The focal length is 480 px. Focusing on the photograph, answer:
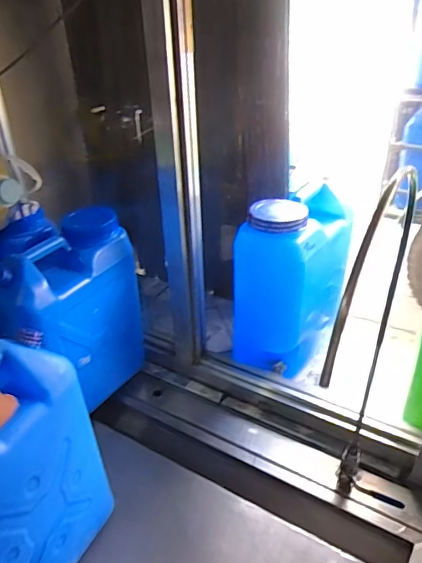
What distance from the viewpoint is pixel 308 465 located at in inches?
38.83

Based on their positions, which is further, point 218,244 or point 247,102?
point 218,244

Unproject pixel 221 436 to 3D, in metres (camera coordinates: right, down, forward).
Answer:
(0.020, 0.342, 1.049)

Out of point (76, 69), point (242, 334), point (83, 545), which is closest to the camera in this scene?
point (83, 545)

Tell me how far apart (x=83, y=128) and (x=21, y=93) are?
0.244 metres

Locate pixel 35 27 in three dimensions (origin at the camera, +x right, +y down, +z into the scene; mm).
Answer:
(-449, -641, 1210)

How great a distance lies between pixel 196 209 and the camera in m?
0.980

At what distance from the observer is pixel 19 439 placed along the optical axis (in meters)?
0.615

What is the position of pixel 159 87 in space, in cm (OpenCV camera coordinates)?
(-9.0, -32.5, 82.4)

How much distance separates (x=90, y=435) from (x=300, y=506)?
0.459m

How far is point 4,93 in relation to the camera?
1155mm

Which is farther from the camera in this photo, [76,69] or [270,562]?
[76,69]

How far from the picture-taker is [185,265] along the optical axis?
1.022 meters

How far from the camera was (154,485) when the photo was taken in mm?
922

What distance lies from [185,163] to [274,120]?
35.7 cm

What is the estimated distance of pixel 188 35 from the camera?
0.823 meters

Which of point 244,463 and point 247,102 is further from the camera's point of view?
point 247,102

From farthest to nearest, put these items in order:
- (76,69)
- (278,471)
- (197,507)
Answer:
(76,69)
(278,471)
(197,507)

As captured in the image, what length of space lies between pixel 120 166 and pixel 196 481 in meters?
0.884

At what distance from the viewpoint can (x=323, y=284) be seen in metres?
1.099

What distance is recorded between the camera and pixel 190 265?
103.1cm

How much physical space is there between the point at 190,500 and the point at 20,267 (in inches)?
21.39

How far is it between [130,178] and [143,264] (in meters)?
0.310
